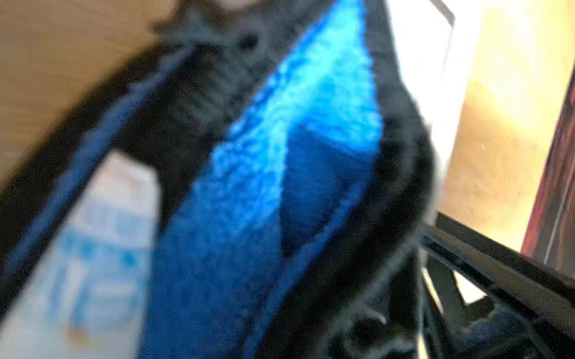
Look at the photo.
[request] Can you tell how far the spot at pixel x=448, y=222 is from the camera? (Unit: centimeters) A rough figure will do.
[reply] Roughly 15 cm from the viewpoint.
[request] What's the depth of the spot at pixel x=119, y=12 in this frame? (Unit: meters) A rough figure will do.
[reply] 0.06 m from the camera.
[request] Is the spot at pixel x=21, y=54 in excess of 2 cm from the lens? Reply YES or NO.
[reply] YES
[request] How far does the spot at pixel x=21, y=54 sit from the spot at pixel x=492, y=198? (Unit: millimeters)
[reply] I get 381 mm.
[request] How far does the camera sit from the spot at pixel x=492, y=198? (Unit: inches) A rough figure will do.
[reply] Roughly 12 in from the viewpoint.
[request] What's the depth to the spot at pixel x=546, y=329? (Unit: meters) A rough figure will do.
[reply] I'd estimate 0.09 m.
